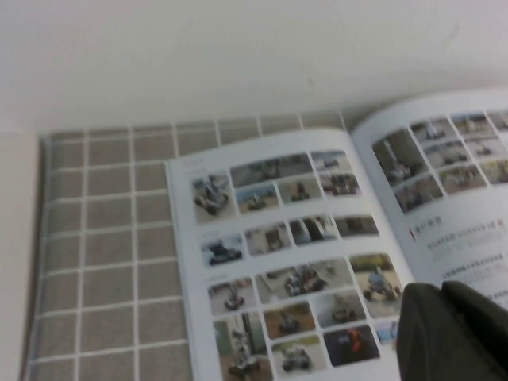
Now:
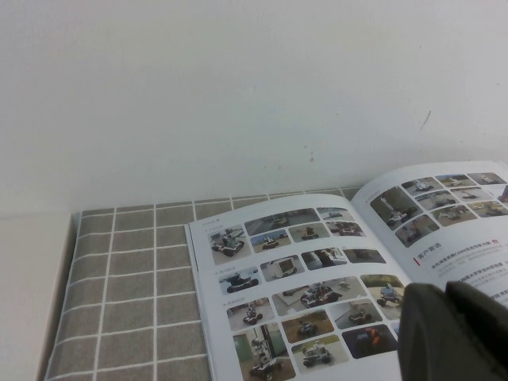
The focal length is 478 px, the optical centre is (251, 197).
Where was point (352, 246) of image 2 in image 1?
[344, 212]
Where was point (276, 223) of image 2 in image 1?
[265, 173]
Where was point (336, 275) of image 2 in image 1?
[323, 254]
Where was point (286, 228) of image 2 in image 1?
[275, 182]
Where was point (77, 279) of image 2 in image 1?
[51, 233]
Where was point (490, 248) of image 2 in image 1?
[493, 233]
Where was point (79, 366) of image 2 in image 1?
[61, 348]
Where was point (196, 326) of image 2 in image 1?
[177, 304]
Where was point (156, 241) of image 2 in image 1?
[134, 184]
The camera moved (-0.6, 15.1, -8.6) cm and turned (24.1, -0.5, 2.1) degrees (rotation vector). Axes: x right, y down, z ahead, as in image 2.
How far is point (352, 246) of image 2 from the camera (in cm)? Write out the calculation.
In image 1: (344, 212)
Lens distortion: small
With the camera's turn undone = (344, 212) rotated by (-24.1, 0.5, -2.1) degrees = (363, 425)
Parallax in y = 425 − 246 = 179 px
Pixels from centre = 425 − 197 = 228 px
Depth = (focal length × move down − pixels from centre × move ahead) / parallax = (478 × 15.1 − 228 × (-8.6)) / 179 = (7217.8 − (-1960.8)) / 179 = 9178.6 / 179 = 51.3 cm
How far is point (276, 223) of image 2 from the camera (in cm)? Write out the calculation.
In image 1: (265, 173)
Lens distortion: small
With the camera's turn undone = (265, 173) rotated by (-24.1, 0.5, -2.1) degrees = (273, 382)
Parallax in y = 382 − 223 = 159 px
Pixels from centre = 382 − 197 = 185 px
Depth = (focal length × move down − pixels from centre × move ahead) / parallax = (478 × 15.1 − 185 × (-8.6)) / 159 = (7217.8 − (-1591)) / 159 = 8808.8 / 159 = 55.4 cm
